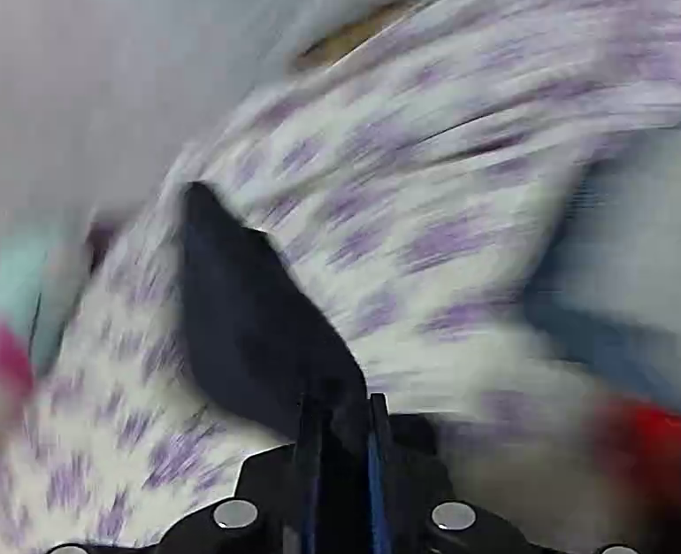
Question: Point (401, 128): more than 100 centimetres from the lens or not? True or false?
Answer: False.

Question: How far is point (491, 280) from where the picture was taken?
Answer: Roughly 34.4 centimetres.

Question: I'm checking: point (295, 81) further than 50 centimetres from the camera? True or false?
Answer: True.

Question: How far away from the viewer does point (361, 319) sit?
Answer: Roughly 38.1 centimetres.

